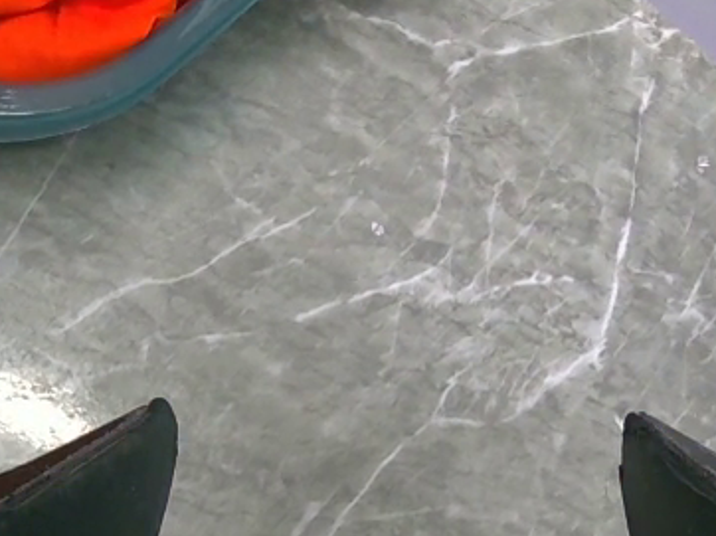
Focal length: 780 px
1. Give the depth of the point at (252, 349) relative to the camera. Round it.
14 inches.
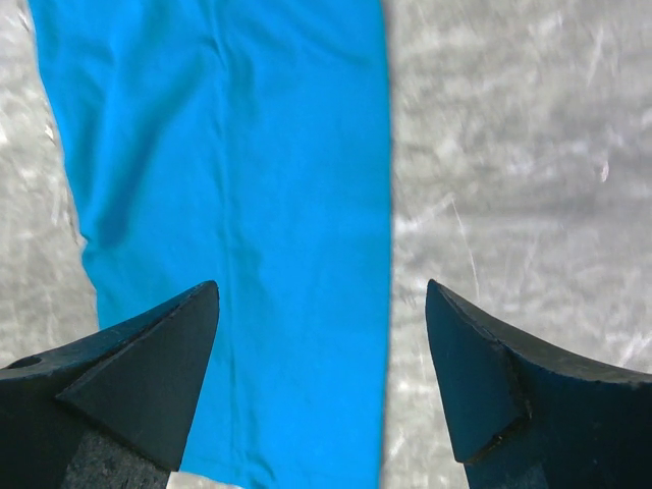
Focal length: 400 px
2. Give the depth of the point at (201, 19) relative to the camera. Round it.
8 inches.
